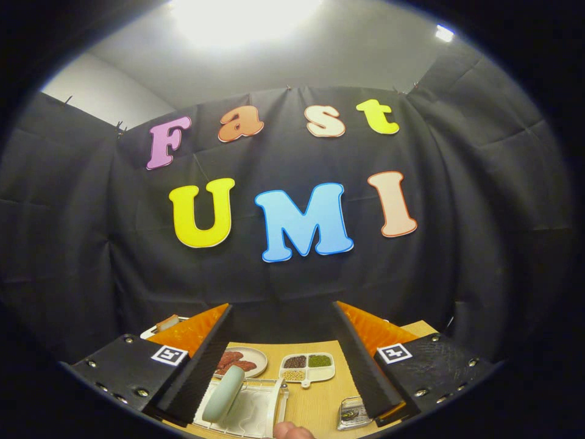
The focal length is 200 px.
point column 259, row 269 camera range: 72 cm
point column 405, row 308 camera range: 67 cm
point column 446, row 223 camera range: 68 cm
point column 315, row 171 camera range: 77 cm
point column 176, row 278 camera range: 70 cm
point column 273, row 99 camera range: 82 cm
